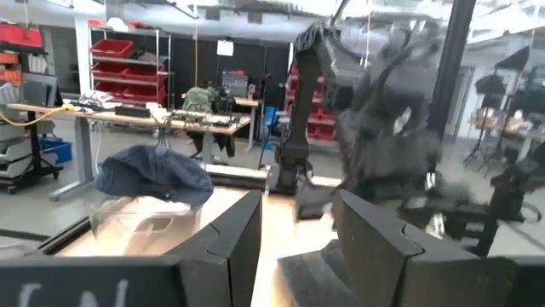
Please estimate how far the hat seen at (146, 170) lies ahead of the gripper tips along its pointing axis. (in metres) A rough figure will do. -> 0.35
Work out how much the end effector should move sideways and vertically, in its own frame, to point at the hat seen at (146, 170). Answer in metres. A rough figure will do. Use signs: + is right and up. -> -0.24, -0.14
